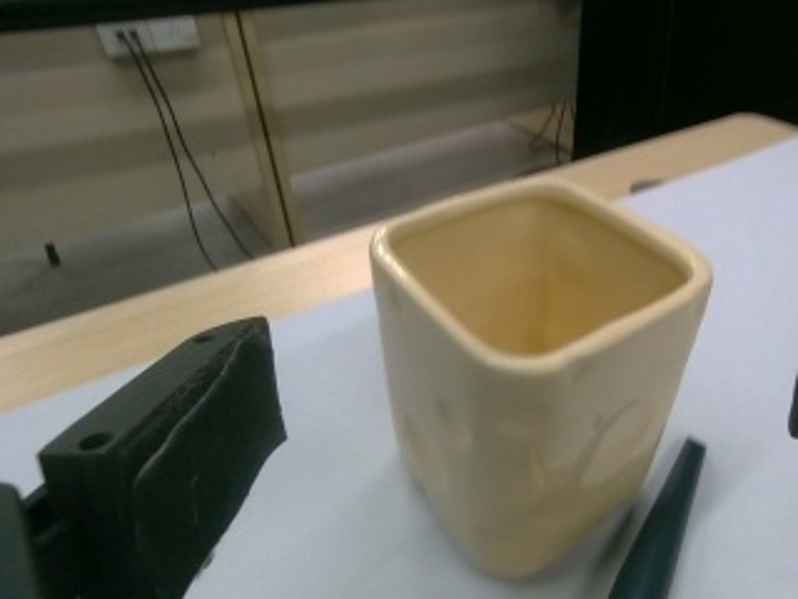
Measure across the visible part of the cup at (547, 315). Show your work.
True size ≈ 13.3 cm
Opposite edges: (525, 180), (585, 542)
Apparent size = √((585 - 525)² + (542 - 180)²) = 367 px
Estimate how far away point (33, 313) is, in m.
1.349
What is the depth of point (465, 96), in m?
1.622
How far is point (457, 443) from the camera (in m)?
0.153
